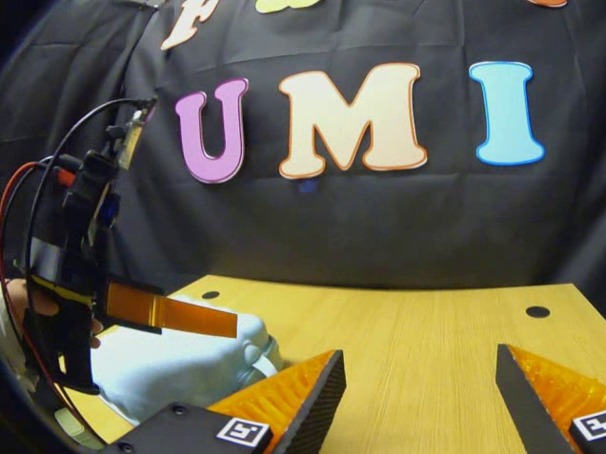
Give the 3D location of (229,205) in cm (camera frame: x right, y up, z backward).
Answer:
(-22.5, 7.0, -90.1)

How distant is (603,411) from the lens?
42 mm

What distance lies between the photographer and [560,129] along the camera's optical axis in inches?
20.35

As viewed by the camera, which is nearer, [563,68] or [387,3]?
[563,68]

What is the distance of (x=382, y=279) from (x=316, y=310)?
209 mm

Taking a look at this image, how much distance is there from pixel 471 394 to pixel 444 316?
274 millimetres

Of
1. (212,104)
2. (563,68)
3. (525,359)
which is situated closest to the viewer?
(525,359)

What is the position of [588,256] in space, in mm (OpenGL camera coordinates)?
(725, -97, -535)

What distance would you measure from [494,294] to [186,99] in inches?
44.82

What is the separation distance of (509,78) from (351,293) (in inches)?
30.75

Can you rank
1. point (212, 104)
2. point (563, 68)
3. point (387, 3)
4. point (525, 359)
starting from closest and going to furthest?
point (525, 359)
point (563, 68)
point (387, 3)
point (212, 104)

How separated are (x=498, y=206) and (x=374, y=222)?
31.7cm

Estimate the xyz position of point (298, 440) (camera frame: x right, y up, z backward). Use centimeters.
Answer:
(-1.1, -8.2, -8.3)

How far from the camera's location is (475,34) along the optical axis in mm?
568

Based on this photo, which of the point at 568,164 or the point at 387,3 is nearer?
the point at 568,164

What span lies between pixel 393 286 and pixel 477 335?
31.7 cm

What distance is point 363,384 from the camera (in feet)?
1.46

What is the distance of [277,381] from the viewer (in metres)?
0.12

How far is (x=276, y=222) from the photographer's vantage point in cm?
86.3

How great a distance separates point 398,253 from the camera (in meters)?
0.76

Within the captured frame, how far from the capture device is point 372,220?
0.76 m

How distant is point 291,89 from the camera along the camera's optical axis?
76.4 centimetres

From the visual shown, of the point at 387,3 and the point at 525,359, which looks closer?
the point at 525,359
